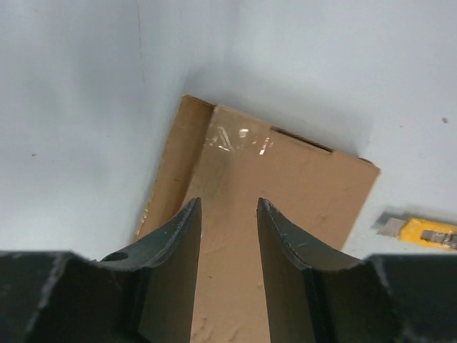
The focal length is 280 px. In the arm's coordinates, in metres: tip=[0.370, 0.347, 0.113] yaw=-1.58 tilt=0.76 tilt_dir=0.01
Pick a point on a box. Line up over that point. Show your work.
Box: pixel (226, 157)
Going straight down, the gripper lands at: (230, 182)
Gap right in the image ≈ -0.003 m
Gap up in the image ≈ 0.019 m
Image right, in the arm's axes = (cos(yaw), sin(yaw)) = (cos(-1.58), sin(-1.58)) = (-0.009, -1.000)
Image up, in the arm's axes = (-sin(yaw), cos(yaw)) = (1.000, -0.009)
Move = gap right × image right + gap up × image up = -0.003 × (-0.009, -1.000) + 0.019 × (1.000, -0.009) = (0.019, 0.003) m
Target = tip + move = (0.370, 0.347) + (0.019, 0.003) = (0.389, 0.350) m
Length of the move = √(0.019² + 0.003²) = 0.019 m
Lined up before moving (within 0.02 m)? 0.019 < 0.02, so yes
